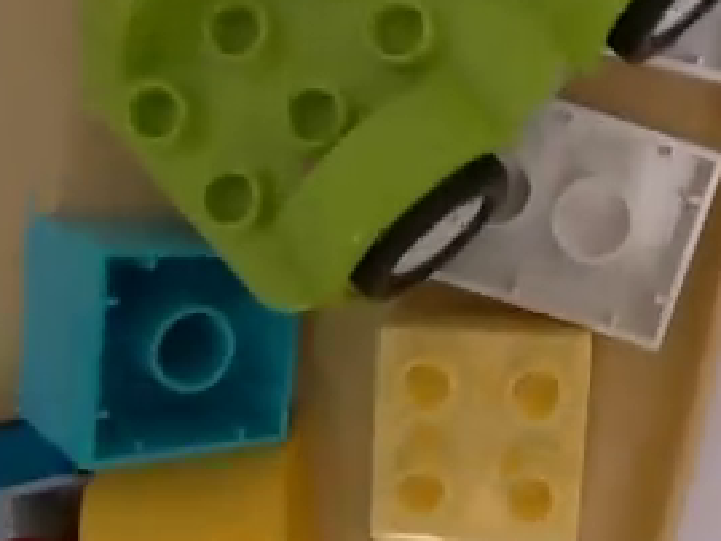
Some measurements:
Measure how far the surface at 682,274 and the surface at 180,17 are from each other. ~81 mm
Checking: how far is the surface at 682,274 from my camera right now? ~155 mm
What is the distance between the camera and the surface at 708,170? ~153 mm
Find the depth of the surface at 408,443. ~159 mm
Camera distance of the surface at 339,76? ~145 mm
